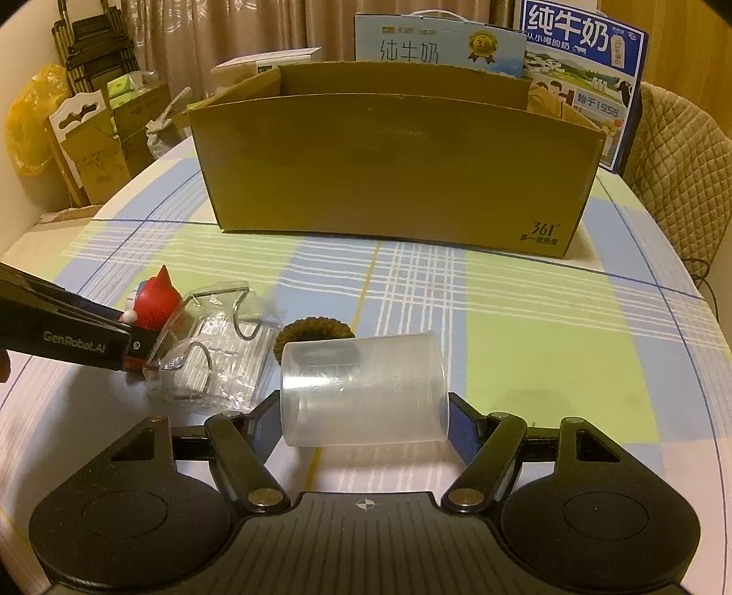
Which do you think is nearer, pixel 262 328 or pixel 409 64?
pixel 262 328

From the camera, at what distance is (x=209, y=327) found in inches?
7.68

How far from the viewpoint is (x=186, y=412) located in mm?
179

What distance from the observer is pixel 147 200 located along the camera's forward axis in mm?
369

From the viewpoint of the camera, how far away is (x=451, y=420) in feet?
0.40

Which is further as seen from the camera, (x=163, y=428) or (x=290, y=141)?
(x=290, y=141)

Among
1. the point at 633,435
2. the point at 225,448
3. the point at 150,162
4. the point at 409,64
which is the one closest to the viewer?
the point at 225,448

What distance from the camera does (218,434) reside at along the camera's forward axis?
0.267 feet

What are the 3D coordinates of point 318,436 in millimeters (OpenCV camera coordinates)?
(-18, 46, 127)

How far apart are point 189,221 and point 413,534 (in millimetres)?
369

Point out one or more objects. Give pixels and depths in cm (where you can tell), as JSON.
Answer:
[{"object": "quilted chair", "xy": [676, 174]}, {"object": "toy", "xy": [155, 298], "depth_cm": 19.0}, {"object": "open cardboard box", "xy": [389, 169], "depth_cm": 24.0}, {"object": "clear plastic cup", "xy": [363, 389]}]

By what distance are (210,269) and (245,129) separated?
4.77 inches

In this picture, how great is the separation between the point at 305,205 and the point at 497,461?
25.5 centimetres

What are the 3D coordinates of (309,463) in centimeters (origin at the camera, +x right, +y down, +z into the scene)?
(-2.9, 7.5, 16.5)

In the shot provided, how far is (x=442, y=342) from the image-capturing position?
0.718ft

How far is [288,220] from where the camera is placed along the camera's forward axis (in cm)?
29.0

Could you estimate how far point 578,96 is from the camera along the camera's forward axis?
1.309 ft

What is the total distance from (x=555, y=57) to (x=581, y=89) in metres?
0.07
